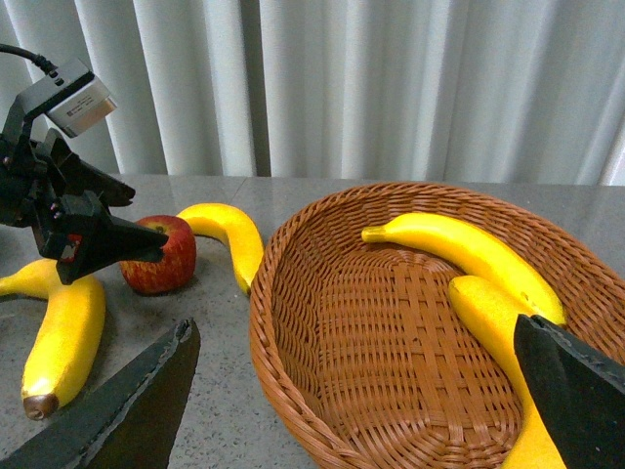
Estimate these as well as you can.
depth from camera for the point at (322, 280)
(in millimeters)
360 mm.
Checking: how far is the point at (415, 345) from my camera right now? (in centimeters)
29.4 cm.
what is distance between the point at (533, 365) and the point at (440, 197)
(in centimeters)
33.2 cm.
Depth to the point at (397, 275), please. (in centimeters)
37.2 cm.
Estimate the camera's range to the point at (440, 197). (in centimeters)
40.6 cm.
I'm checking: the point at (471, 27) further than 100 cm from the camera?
No.
